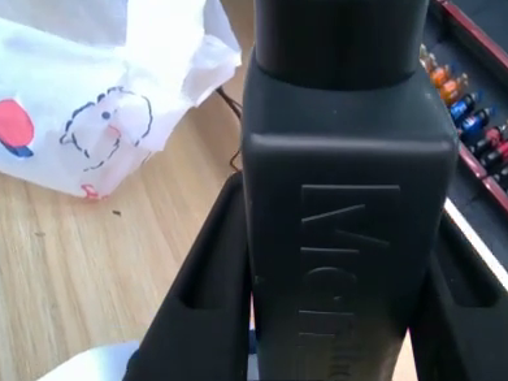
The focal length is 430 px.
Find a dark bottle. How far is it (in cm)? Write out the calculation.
Position in the image: (351, 143)
Edges: (244, 186), (445, 188)
Apparent span = √((445 - 244)² + (188 - 186)²) = 201 px
Physical span ≈ 3.1 cm
Depth = focal length · physical span / apparent span = 430 · 3.1 / 201 = 6.6 cm
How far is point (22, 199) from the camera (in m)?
0.235
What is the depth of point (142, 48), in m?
0.318
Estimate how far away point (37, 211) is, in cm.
23.7
